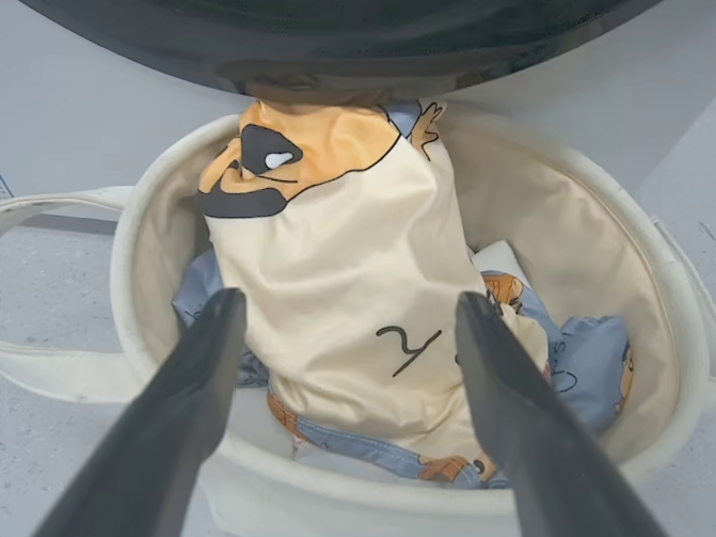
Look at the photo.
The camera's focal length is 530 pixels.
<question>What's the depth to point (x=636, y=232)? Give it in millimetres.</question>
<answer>307 millimetres</answer>
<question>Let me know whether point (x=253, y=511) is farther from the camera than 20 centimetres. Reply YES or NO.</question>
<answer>YES</answer>
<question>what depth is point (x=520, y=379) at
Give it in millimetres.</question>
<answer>78 millimetres</answer>
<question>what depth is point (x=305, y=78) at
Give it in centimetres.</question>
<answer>29.6 centimetres</answer>
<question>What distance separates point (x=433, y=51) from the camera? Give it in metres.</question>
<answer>0.274 metres</answer>
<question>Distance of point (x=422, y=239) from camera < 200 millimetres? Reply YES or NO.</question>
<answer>NO</answer>
